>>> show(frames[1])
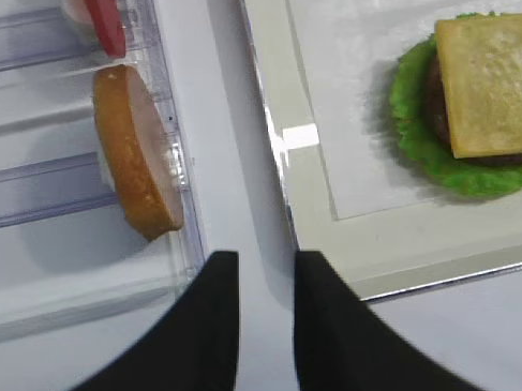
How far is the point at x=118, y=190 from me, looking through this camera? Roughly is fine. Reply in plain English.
Looks like 245 millimetres.
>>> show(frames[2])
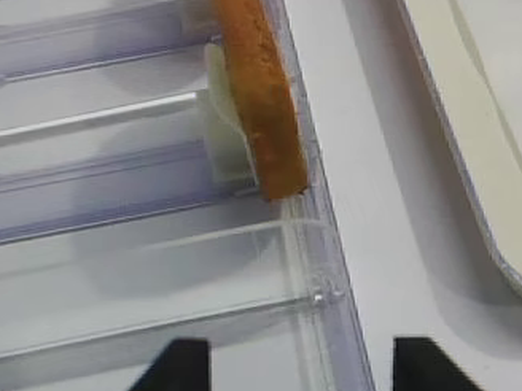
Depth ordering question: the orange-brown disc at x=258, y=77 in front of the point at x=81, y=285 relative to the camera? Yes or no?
Yes
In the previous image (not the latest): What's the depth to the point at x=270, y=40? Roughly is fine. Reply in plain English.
The depth is 346 millimetres.
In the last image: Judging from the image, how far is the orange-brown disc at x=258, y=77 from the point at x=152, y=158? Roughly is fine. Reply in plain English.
I get 116 millimetres.
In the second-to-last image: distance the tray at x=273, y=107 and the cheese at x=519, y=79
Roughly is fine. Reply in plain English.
approx 147 millimetres
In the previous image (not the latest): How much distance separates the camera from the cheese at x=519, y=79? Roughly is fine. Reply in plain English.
303 millimetres, roughly.
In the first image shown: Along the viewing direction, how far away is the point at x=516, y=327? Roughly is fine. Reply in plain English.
About 343 millimetres.
